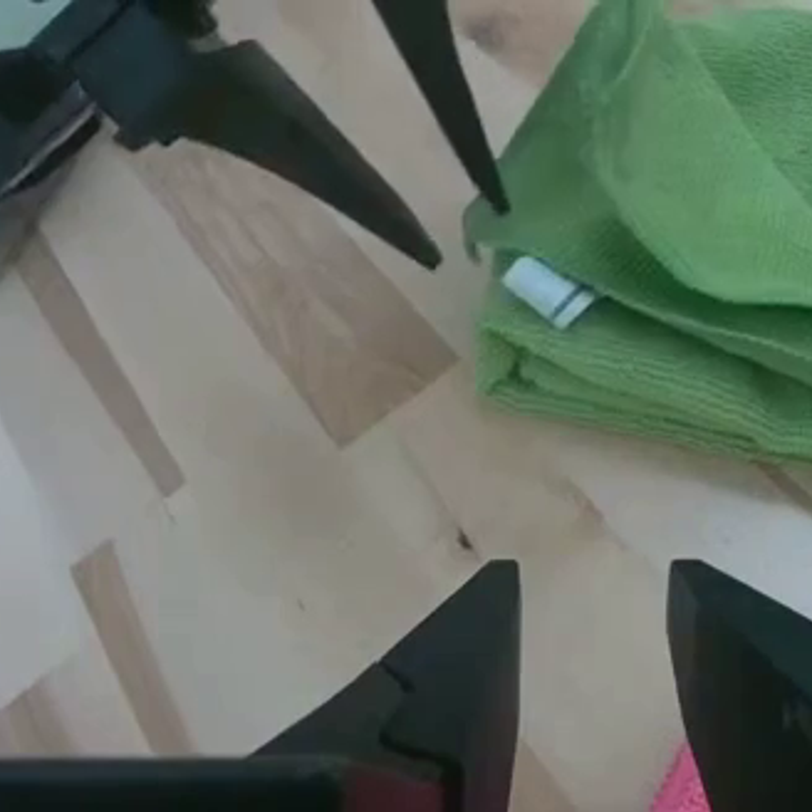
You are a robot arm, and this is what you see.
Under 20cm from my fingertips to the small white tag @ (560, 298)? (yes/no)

yes

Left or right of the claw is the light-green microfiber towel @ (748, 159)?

right

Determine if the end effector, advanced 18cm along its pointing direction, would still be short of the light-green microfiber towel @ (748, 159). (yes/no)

no

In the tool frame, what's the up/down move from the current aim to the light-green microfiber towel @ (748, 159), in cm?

up: 5.3cm

